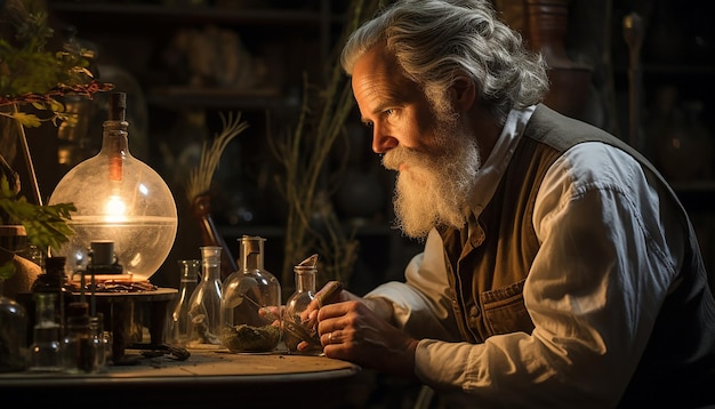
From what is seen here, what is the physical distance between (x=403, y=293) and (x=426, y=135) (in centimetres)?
39

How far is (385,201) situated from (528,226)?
2.63 meters

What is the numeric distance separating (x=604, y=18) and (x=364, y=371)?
5.18 feet

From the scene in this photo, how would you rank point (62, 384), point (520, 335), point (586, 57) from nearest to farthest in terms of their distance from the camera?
point (62, 384) → point (520, 335) → point (586, 57)

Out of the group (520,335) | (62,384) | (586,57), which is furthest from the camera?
(586,57)

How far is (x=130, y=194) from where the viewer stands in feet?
7.04

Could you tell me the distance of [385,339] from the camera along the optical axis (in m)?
2.25

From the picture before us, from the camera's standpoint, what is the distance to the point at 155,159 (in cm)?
493

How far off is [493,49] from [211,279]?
0.78 metres

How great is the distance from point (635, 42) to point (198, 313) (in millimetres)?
2221

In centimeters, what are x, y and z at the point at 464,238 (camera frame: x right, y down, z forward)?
(23, 7, 253)

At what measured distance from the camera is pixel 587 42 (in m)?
4.37

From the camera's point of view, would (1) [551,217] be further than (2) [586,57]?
No

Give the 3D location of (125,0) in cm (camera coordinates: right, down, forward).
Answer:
(-94, -83, 477)

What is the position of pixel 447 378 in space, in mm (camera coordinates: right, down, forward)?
(167, 325, 2203)

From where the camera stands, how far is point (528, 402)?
7.02ft

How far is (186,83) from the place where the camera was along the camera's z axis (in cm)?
489

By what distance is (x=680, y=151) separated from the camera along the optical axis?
482 centimetres

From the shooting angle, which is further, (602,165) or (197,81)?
(197,81)

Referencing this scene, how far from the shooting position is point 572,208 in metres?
2.17

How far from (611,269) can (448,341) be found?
644 millimetres

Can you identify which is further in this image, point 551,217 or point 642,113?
point 642,113

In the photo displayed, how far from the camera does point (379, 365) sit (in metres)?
2.23
